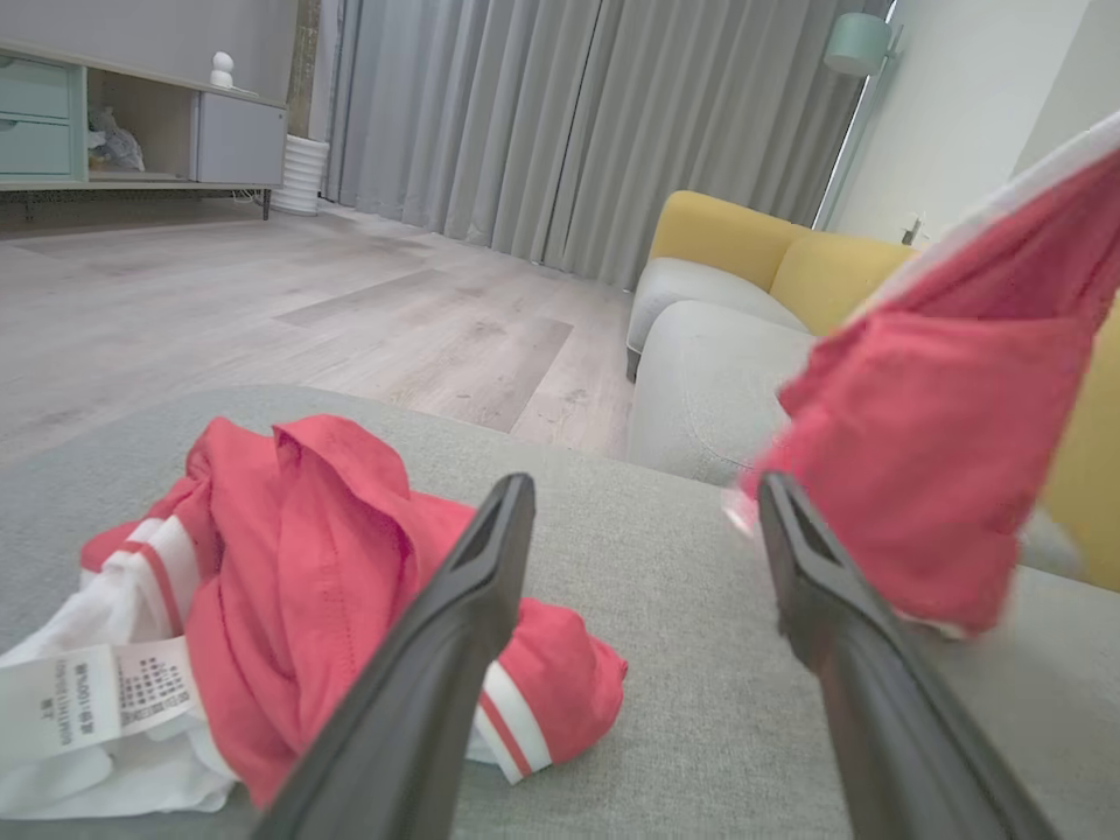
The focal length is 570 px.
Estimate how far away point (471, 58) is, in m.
3.130
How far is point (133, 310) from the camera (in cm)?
129.0
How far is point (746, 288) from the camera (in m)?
2.261
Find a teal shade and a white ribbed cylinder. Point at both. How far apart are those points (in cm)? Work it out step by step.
Teal shade: pixel (861, 33), depth ≈ 261.1 cm
White ribbed cylinder: pixel (296, 196), depth ≈ 271.1 cm
Offset in the image plane ≈ 280.1 cm
Depth offset = 271.1 - 261.1 = 10.0 cm
Total distance = √(offset in the image plane² + depth offset²) = √(280.1² + 10.0²) = 280.3 cm
